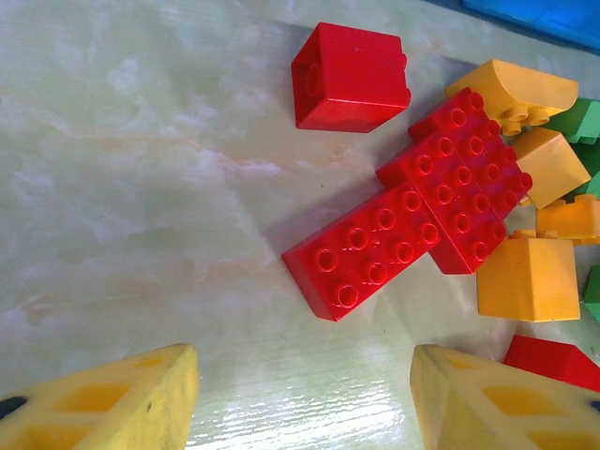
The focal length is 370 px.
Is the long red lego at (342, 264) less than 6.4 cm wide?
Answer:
yes
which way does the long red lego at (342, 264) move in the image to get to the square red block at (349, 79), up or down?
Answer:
up
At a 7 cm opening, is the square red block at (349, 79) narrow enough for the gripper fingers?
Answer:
yes
